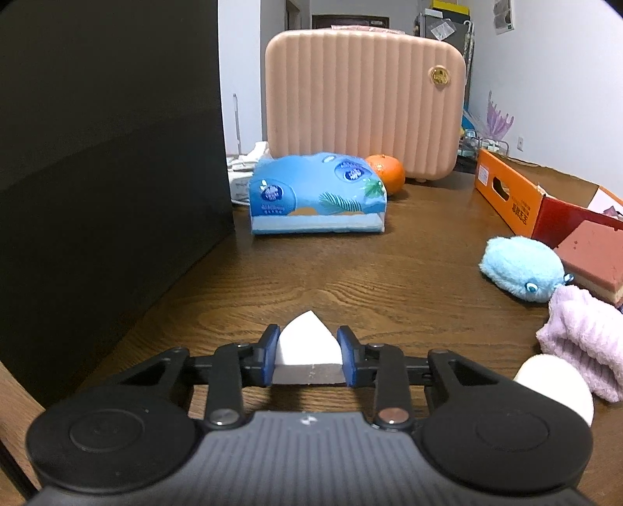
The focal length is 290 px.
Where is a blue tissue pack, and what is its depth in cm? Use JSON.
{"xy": [321, 192], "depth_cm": 26.4}
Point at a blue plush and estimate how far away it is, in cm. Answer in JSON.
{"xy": [522, 266], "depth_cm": 19.5}
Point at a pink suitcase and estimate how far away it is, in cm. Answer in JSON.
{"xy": [360, 93], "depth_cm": 36.4}
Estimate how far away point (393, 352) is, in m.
0.100
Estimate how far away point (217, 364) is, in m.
0.086
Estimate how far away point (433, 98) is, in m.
0.347
